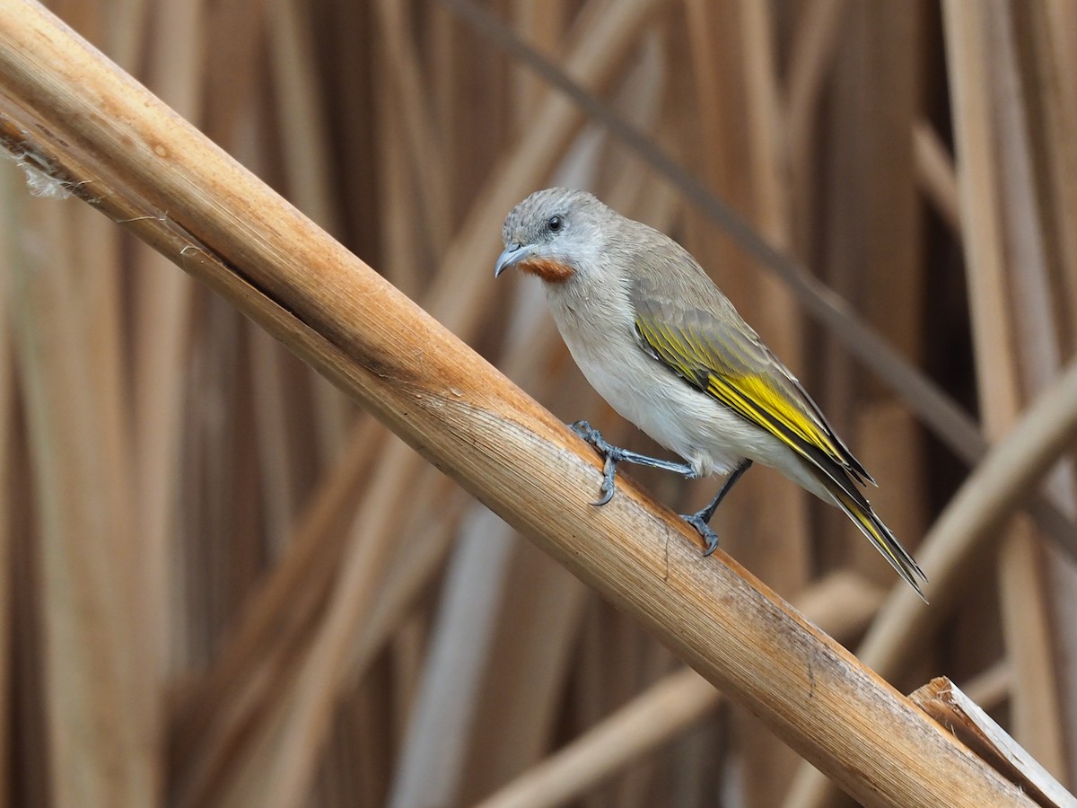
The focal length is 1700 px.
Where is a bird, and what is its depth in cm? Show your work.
Location: (678, 362)
Opposite edges: (517, 206), (924, 598)
Apparent size = √((924 - 517)² + (598 - 206)²) = 565 px
Physical size ≈ 11.3 cm
Depth = focal length · physical size / apparent size = 1700 · 11.3 / 565 = 34.0 cm
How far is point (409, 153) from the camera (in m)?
0.46
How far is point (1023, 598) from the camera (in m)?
0.36
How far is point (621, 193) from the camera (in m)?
0.46
